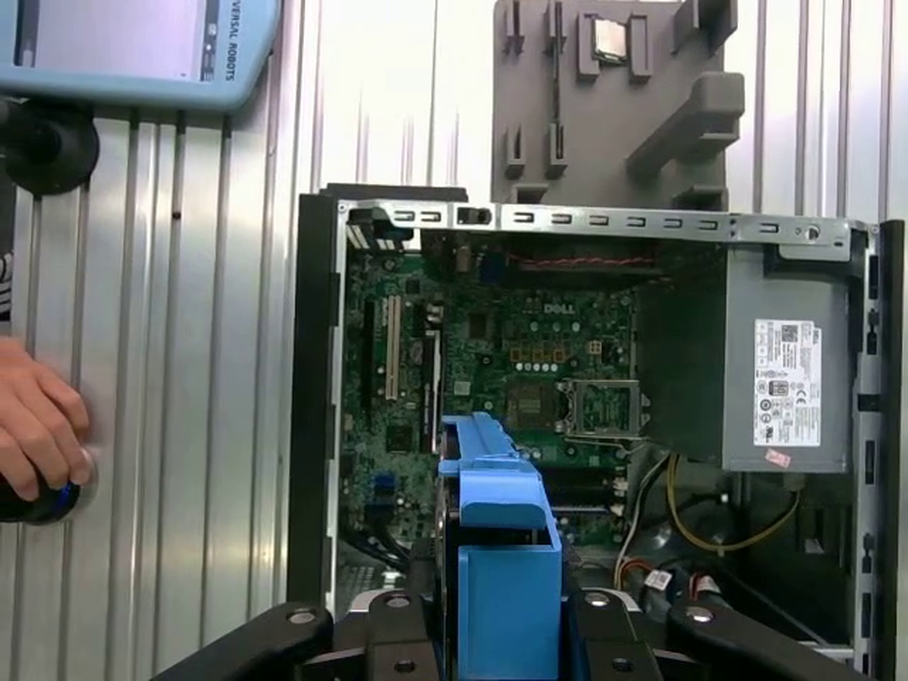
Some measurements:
Operator: i wonder if the grey power supply is wider than 6.1 centimetres
Robot: Yes.
Operator: Compute the norm of the vector from the grey power supply seen at (788, 376) to the motherboard seen at (525, 369). (in cm)
Robot: 19.7
Operator: Compare the motherboard with the grey power supply: which one is closer to the camera?
Robot: grey power supply
